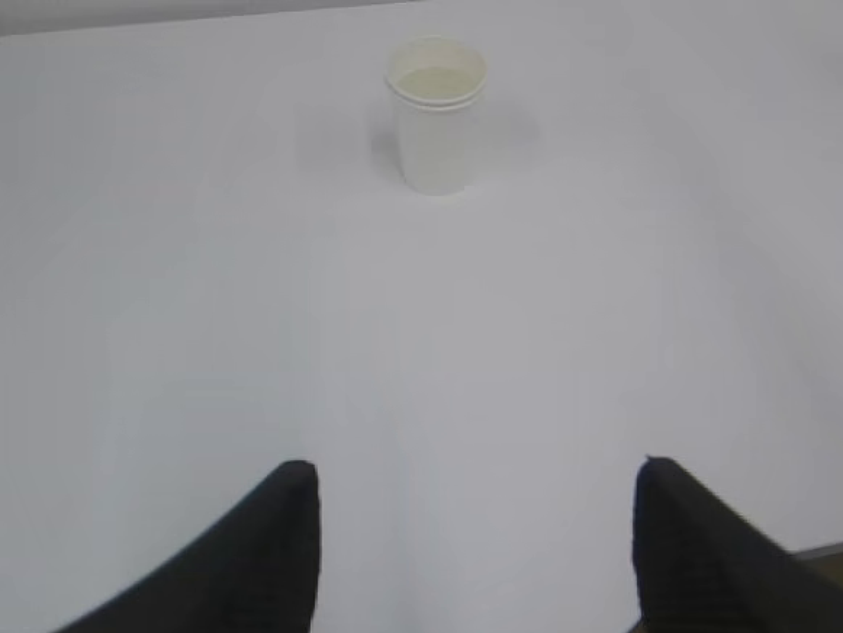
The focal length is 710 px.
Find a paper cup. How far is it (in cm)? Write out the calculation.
Location: (437, 76)
Opposite edges: (436, 37), (436, 193)
Size in the image = 193 - 37 = 156 px
Physical size: about 10.6 cm
Depth = focal length * physical size / size in the image = 710 * 10.6 / 156 = 48.2 cm
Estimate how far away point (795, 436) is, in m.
0.40
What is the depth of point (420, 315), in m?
0.45
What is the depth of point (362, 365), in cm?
42.5
